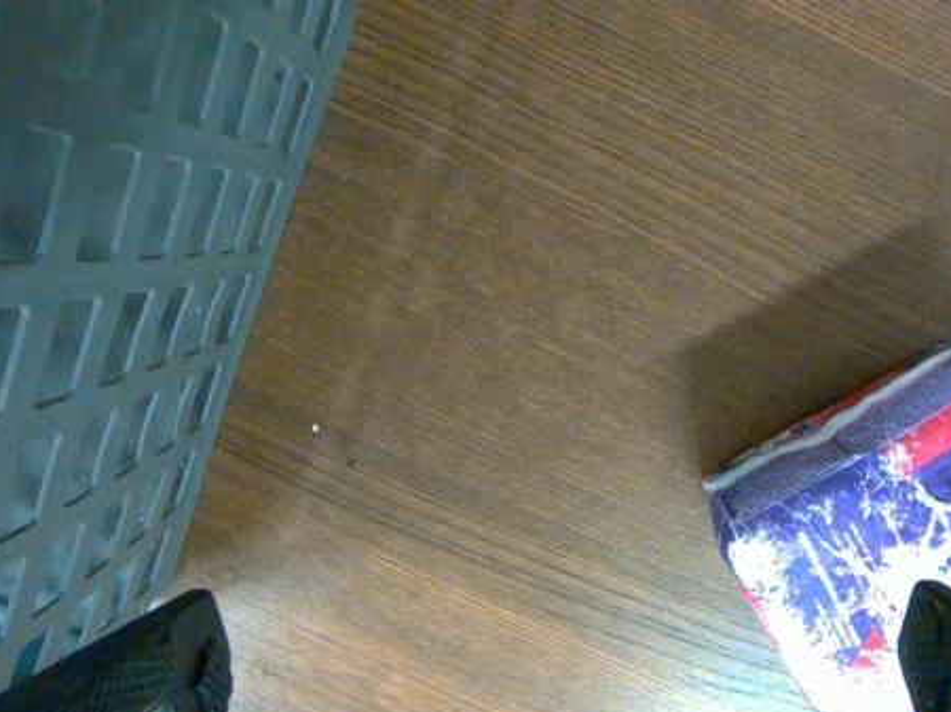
how much further does the gripper need to advance to be level with the purple packet seen at (947, 552)
In mm, please.

102 mm.

Lateral offset direction of the purple packet seen at (947, 552) relative to the TCP: left or right?

Right.

